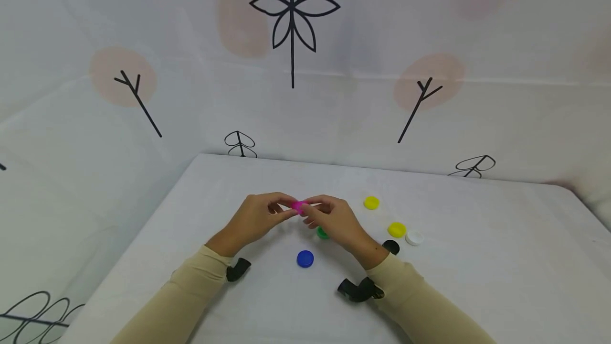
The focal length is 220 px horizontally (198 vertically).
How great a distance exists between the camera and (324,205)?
0.44 meters

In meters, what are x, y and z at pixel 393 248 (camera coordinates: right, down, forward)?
(0.187, 0.165, 0.437)

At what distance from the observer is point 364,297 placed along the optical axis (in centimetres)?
35.7

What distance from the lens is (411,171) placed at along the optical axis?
60.7 cm

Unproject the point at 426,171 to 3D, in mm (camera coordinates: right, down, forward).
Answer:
(345, 0, 600)

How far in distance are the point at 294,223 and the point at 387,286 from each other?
231mm

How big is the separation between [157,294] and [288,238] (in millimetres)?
241

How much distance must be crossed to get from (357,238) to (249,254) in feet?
0.72

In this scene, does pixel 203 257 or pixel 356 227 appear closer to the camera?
pixel 203 257

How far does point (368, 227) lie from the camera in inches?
19.01

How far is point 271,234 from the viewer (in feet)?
1.58

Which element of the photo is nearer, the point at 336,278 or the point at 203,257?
the point at 203,257

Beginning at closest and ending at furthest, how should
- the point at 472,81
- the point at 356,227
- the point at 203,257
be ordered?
the point at 203,257 < the point at 356,227 < the point at 472,81

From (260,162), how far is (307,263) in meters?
0.34

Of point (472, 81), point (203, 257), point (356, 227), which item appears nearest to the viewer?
point (203, 257)

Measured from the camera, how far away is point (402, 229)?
470 mm

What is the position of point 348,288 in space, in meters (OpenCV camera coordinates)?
(0.084, 0.212, 0.367)

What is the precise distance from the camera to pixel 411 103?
453mm

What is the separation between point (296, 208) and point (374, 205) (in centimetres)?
19.9

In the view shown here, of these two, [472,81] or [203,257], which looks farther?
[472,81]

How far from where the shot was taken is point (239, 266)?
1.319 feet

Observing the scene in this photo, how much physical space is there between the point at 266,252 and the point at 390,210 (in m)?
0.29

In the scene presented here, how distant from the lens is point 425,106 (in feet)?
1.50
